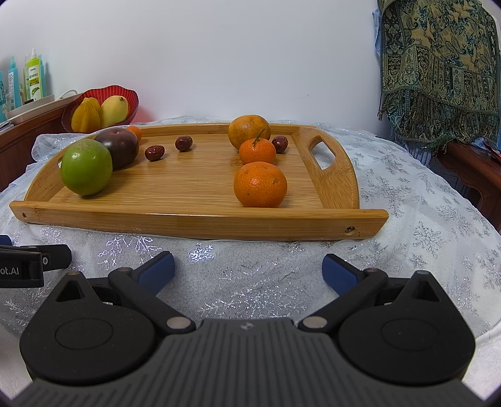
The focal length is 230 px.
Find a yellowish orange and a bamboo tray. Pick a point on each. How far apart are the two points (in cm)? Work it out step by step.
Yellowish orange: pixel (249, 130), depth ≈ 26.6 cm
Bamboo tray: pixel (200, 219), depth ≈ 15.6 cm
Difference across the image ≈ 10.1 cm
Depth difference = 26.6 − 15.6 = 11.0 cm
Distance = √(difference across the image² + depth difference²) = √(10.1² + 11.0²) = 14.9 cm
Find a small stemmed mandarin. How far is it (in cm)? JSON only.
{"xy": [257, 151], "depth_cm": 24.1}
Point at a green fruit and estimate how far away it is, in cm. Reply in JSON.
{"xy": [86, 167], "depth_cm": 18.0}
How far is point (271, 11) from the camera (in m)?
0.482
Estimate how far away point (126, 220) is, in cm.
15.8
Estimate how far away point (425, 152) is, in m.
0.510
